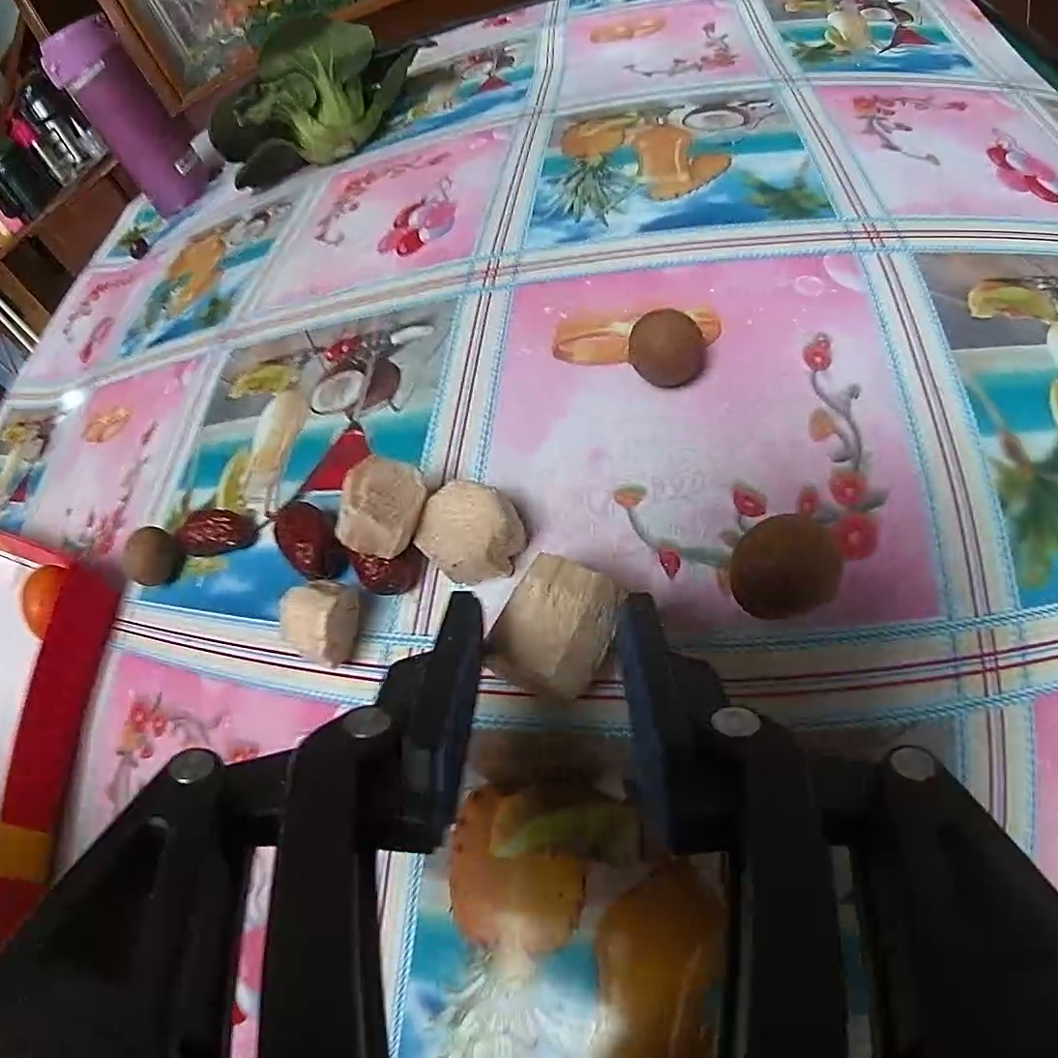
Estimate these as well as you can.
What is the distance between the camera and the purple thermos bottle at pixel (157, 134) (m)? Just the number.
0.378
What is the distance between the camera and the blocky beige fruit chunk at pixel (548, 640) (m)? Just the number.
0.119
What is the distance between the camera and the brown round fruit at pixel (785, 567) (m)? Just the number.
0.119
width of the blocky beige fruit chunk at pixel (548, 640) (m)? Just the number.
0.024
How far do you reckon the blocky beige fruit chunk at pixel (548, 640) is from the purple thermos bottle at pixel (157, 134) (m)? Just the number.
0.531
